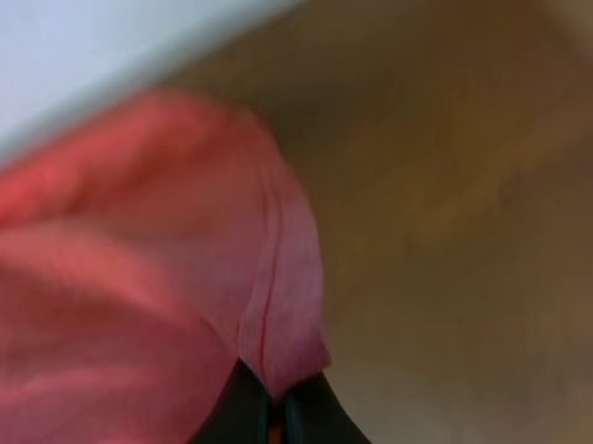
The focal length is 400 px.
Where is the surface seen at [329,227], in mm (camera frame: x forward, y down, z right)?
(436, 6, 34)

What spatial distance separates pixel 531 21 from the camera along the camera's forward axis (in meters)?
0.474

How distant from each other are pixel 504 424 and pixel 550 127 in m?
0.304

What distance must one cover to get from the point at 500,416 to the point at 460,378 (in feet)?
0.150

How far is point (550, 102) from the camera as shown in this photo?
1.464ft

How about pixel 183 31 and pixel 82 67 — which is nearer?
pixel 82 67

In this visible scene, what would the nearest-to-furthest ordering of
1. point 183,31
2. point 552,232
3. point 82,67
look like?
point 552,232, point 82,67, point 183,31

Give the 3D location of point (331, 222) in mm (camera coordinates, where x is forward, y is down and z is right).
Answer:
(438, 1, 37)

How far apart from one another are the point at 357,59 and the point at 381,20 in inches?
2.43

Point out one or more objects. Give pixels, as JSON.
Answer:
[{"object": "shirt", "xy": [129, 307]}]

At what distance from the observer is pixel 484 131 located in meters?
0.446

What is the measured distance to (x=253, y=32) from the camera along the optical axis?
0.510 m

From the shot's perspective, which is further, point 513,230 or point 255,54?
point 255,54

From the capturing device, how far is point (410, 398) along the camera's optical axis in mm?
387

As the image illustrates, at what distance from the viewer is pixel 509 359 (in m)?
0.387

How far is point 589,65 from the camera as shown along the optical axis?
452 millimetres

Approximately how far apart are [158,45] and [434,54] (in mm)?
328

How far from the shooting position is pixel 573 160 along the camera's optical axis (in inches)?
16.86
